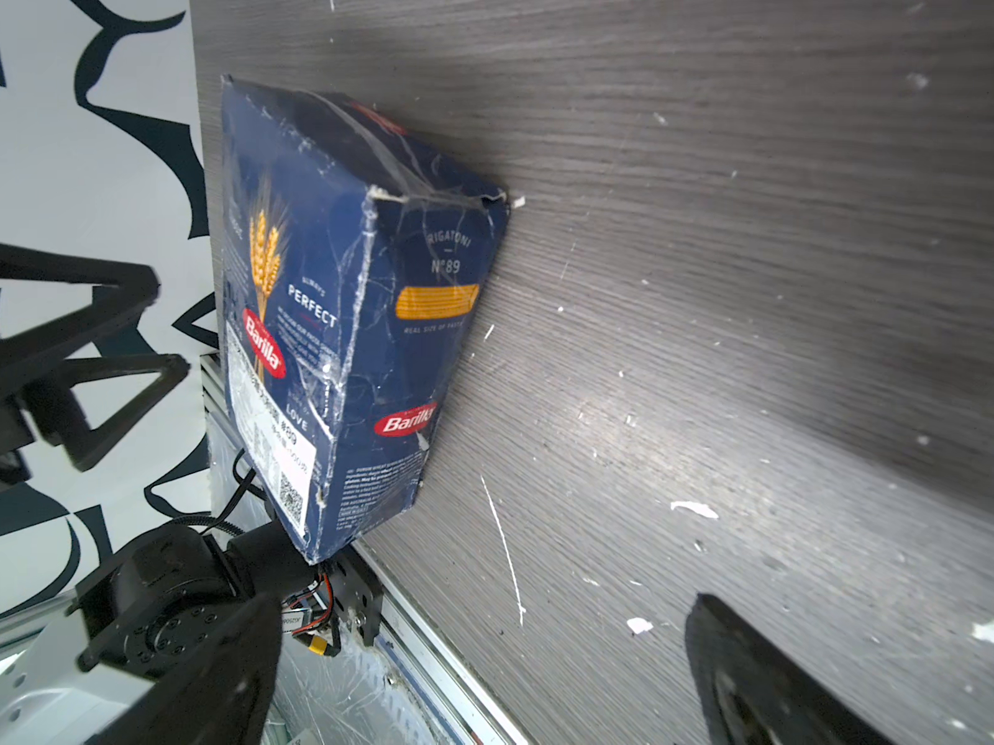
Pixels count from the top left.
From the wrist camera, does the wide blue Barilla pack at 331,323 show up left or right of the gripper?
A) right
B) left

B

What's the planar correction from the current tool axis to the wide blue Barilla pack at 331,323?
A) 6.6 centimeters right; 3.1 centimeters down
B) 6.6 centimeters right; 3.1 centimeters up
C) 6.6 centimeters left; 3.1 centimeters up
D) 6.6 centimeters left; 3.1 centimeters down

C

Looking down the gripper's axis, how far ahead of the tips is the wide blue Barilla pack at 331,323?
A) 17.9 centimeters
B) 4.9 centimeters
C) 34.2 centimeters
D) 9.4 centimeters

D

